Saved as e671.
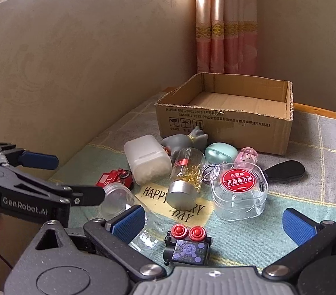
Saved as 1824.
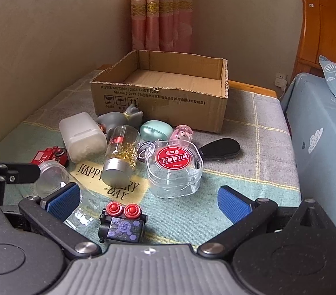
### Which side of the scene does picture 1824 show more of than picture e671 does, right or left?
Right

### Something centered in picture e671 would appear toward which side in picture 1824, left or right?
Left

